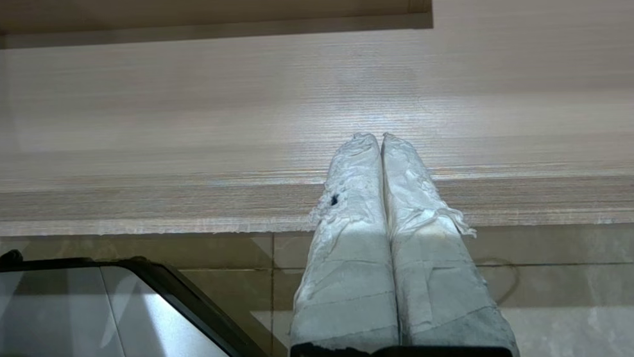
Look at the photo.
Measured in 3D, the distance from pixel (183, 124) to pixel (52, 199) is 11cm.
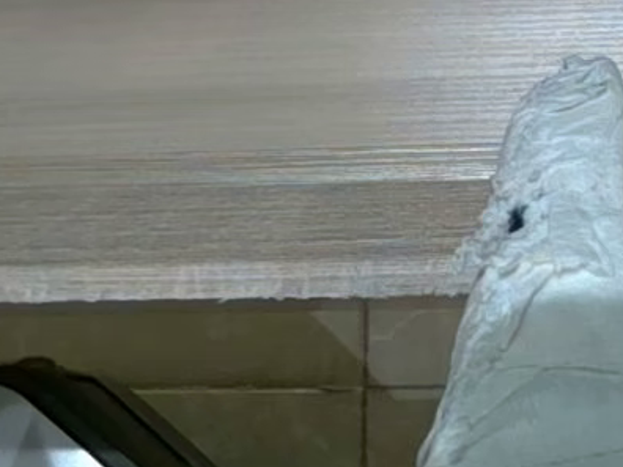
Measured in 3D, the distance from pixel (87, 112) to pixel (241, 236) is 8cm.
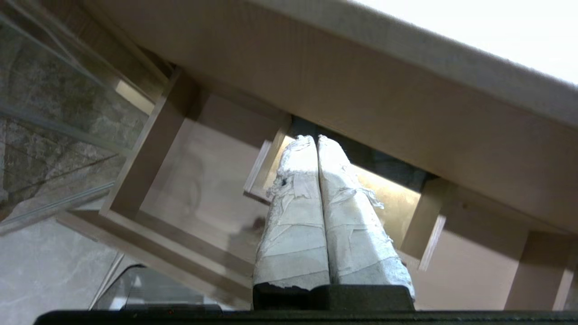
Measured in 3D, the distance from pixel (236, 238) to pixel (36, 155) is 73cm.
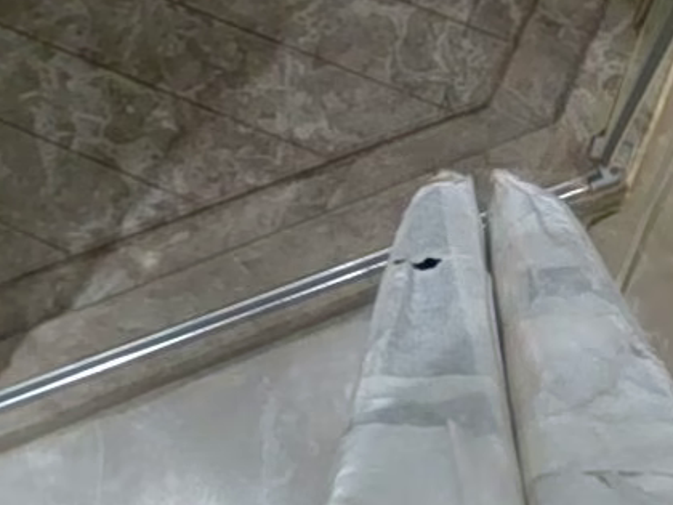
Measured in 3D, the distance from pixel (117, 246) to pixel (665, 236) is 40cm.
